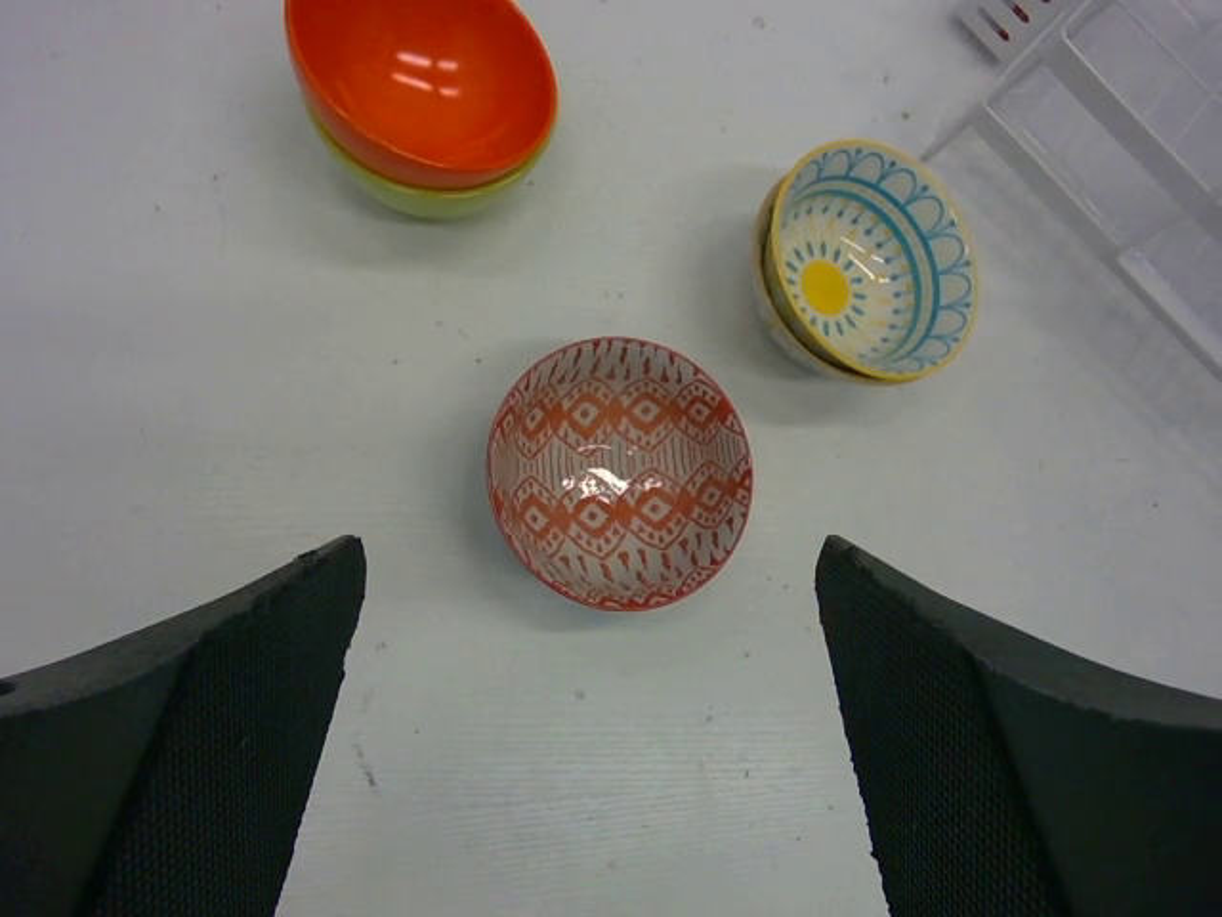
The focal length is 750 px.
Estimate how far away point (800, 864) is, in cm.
35.7
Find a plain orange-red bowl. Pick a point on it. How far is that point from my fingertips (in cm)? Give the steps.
Where the fingertips would meet: pixel (582, 588), depth ≈ 14.8 cm
Plain orange-red bowl: pixel (424, 86), depth ≈ 34.5 cm
Ahead = object depth − fingertip depth = 34.5 − 14.8 = 19.7 cm
Right of the fingertips ≈ -8.4 cm
Down from the fingertips ≈ -20.1 cm
Total distance = √(ahead² + right² + down²) = √(19.7² + (-8.4)² + (-20.1)²) = 29.4 cm
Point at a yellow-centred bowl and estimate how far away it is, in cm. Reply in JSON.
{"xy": [869, 255], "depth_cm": 40.6}
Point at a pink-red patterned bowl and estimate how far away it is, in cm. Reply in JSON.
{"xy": [621, 472], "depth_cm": 36.1}
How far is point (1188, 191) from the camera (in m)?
0.366
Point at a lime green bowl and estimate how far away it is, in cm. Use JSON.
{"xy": [426, 197], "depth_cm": 31.4}
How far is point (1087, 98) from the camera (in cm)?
37.0
